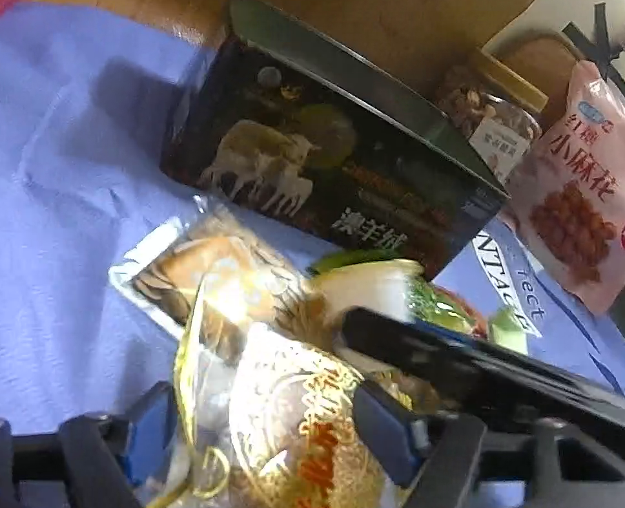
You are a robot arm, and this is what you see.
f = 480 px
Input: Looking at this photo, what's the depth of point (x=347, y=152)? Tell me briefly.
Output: Along the camera's viewing axis, point (x=347, y=152) is 24.7cm out.
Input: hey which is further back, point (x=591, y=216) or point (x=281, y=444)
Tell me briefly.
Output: Between point (x=591, y=216) and point (x=281, y=444), the one lying at greater depth is point (x=591, y=216).
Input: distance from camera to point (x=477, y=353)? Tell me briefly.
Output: In this image, the depth of point (x=477, y=353) is roughly 17.5cm.
